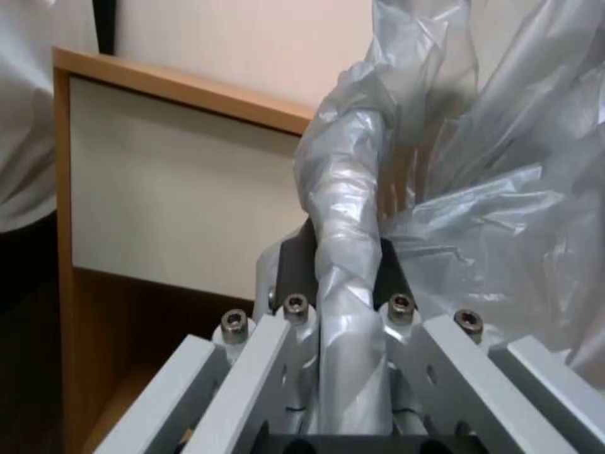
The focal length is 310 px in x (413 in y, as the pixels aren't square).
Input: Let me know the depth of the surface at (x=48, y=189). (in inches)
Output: 14.8 inches
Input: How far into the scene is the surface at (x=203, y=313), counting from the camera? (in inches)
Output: 26.9 inches
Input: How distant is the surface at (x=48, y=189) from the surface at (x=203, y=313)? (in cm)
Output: 36.8 centimetres
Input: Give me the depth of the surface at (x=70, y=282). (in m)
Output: 0.330 metres
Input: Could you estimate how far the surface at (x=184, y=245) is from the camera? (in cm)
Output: 32.9 centimetres
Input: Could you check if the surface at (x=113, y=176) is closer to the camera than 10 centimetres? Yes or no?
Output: No
